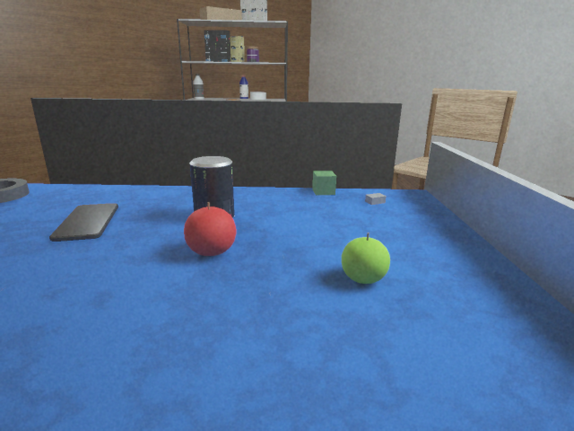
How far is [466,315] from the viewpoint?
41.1cm

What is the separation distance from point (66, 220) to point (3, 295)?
0.737 ft

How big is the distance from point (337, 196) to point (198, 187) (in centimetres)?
32.6

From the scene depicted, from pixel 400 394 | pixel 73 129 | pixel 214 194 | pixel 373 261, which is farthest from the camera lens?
pixel 73 129

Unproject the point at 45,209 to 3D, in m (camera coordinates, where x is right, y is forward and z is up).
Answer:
(-0.473, 0.707, 0.011)

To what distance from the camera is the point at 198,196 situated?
63.0cm

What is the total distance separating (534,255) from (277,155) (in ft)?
2.72

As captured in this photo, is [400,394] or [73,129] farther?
[73,129]

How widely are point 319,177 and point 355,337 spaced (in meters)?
0.47

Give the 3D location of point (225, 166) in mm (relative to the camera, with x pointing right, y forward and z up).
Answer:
(-106, 620, 84)

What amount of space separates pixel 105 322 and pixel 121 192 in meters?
0.49

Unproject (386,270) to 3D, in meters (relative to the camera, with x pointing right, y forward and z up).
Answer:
(0.124, 0.451, -0.069)

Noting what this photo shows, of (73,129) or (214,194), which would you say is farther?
(73,129)

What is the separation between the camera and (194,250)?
0.52 metres

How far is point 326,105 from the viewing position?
44.44 inches

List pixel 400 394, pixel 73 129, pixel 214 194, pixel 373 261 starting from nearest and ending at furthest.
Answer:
pixel 400 394, pixel 373 261, pixel 214 194, pixel 73 129

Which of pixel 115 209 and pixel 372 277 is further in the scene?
pixel 115 209

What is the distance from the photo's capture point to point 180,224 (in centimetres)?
64.5

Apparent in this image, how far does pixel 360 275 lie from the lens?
0.45 m

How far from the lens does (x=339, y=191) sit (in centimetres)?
84.3

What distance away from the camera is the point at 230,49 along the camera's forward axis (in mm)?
2568

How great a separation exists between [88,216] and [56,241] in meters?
0.09

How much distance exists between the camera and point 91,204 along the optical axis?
29.11 inches
